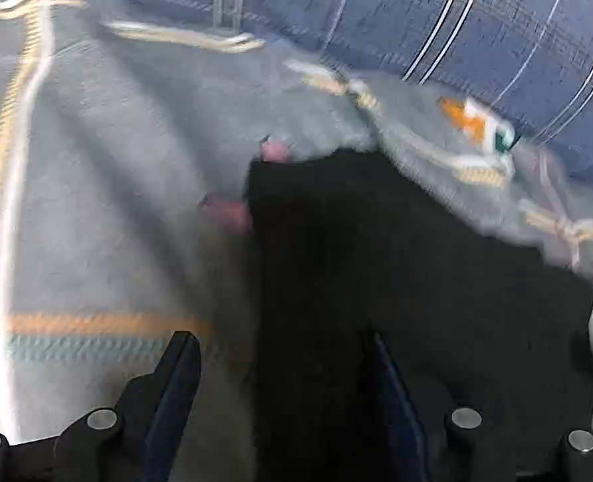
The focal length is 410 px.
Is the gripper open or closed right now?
It looks open.
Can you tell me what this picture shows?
A robot gripper is positioned over a piece of black cloth lying on grey patterned fabric, with blue striped fabric along the top.
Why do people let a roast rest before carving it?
Resting helps the meat hold on to its juices when it is cut.
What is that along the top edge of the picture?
Blue fabric with stripes
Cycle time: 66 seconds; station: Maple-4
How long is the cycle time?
The cycle time is 66 seconds.
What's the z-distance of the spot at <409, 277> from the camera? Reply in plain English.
The depth is 14.7 cm.
